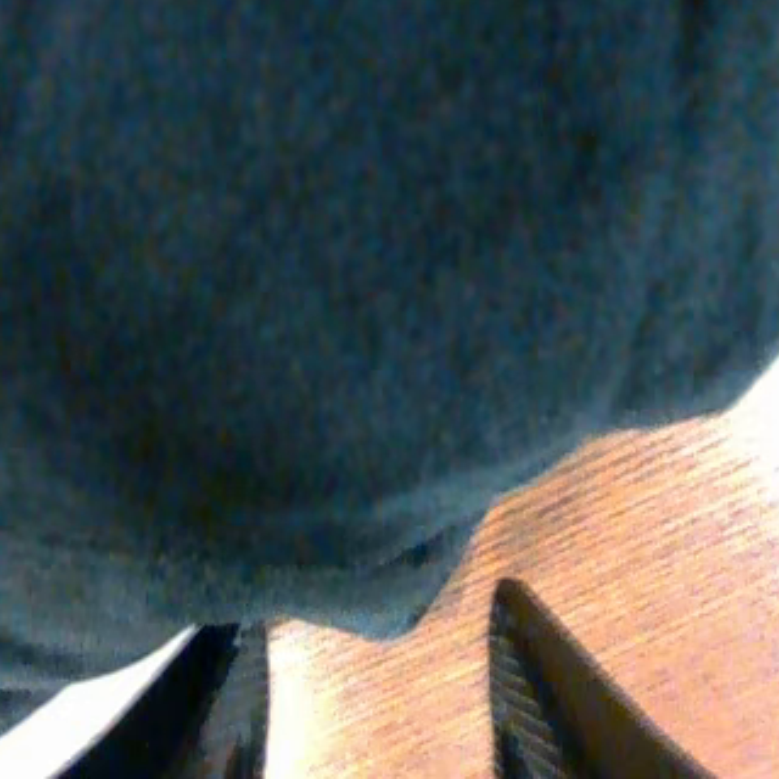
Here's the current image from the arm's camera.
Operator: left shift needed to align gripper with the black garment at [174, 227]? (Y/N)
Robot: Y
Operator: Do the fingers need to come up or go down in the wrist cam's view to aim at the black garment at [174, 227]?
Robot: Up
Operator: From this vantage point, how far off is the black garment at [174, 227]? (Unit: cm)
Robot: About 5.5 centimetres
